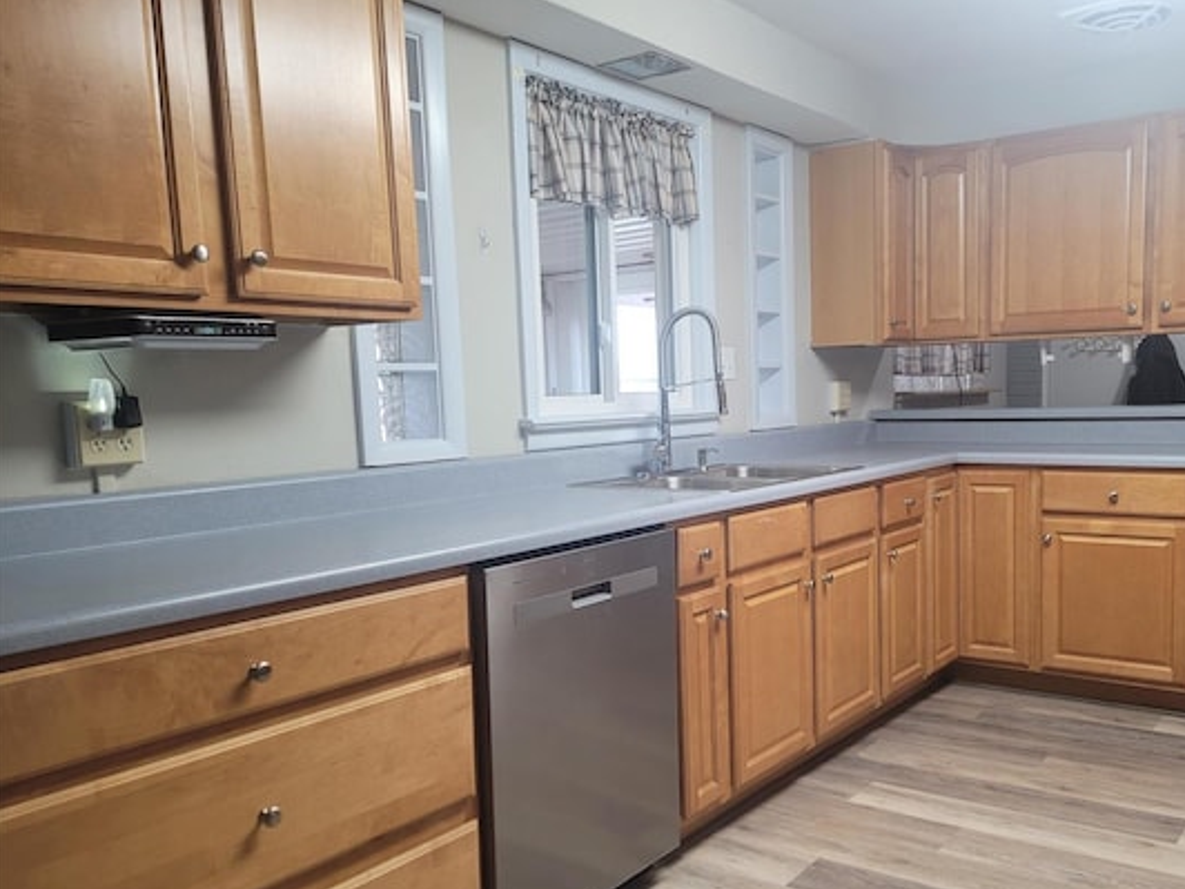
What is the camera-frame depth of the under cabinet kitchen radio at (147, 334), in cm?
171.0
